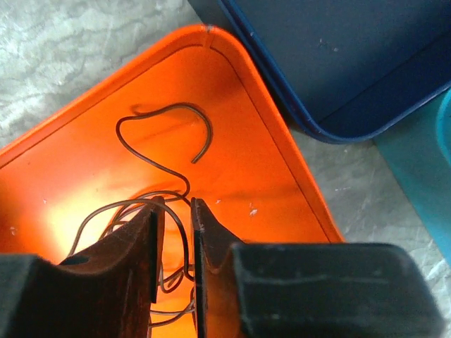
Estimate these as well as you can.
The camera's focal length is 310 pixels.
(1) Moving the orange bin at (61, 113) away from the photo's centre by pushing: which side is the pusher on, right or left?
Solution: right
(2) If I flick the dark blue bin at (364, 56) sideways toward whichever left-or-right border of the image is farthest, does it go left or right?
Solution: left
